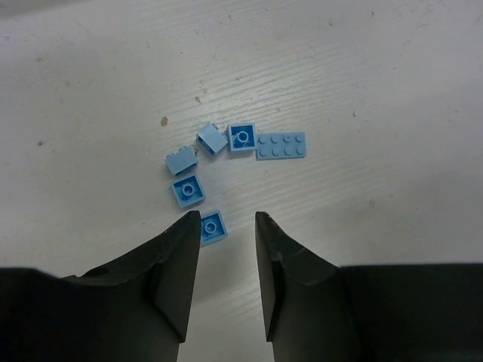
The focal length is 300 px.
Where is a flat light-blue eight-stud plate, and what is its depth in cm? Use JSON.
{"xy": [281, 145], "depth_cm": 18.7}
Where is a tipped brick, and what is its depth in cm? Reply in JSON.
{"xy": [181, 160], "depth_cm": 16.4}
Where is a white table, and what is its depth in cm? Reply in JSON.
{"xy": [377, 75], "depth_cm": 20.3}
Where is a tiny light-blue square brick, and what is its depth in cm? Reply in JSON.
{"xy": [212, 227], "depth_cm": 17.5}
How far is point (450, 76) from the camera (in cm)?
21.2
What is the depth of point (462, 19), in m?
0.216
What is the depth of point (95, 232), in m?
0.169
